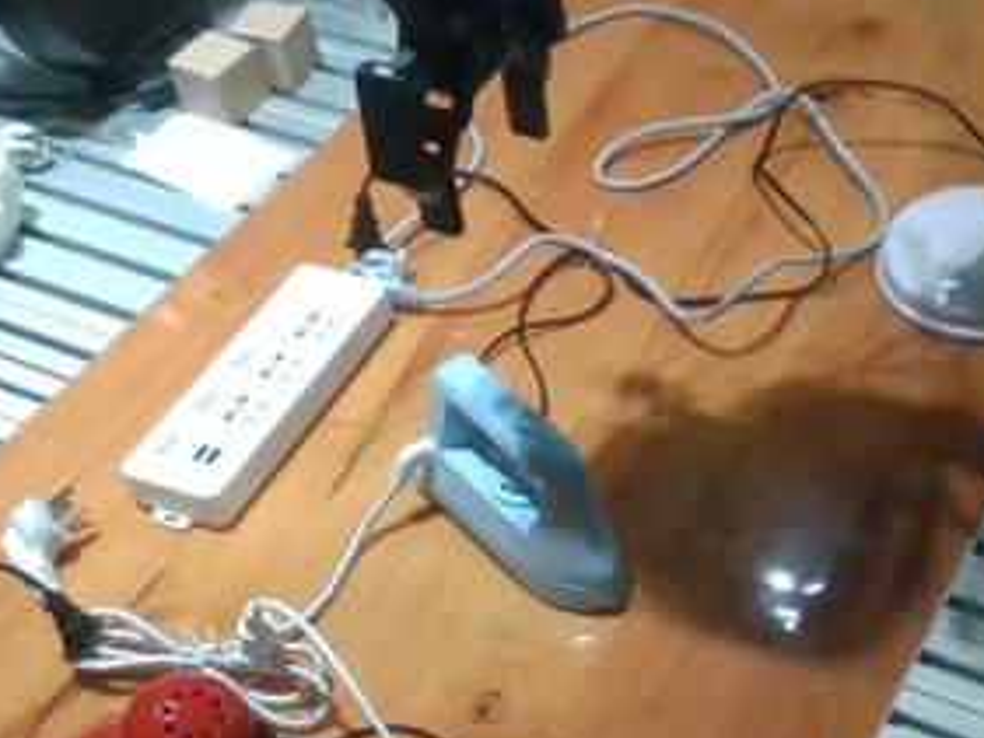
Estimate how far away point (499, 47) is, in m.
0.786
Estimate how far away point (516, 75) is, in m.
0.838
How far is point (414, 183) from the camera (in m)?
0.755
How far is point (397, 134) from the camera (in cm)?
73.9
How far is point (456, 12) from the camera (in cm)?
72.6
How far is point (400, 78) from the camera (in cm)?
72.2
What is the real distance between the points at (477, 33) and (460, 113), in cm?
4.0
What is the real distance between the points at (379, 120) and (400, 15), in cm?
4.8
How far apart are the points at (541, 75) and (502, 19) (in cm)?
6.8
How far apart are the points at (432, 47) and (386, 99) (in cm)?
3.4
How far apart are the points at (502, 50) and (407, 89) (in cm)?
8.3
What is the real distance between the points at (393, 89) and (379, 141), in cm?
3.6
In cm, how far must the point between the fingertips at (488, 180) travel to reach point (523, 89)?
5.2
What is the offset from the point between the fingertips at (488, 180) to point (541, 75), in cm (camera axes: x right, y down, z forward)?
2.8, -5.4, -0.2
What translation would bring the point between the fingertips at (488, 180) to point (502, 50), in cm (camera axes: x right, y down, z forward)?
1.3, -5.4, -4.7
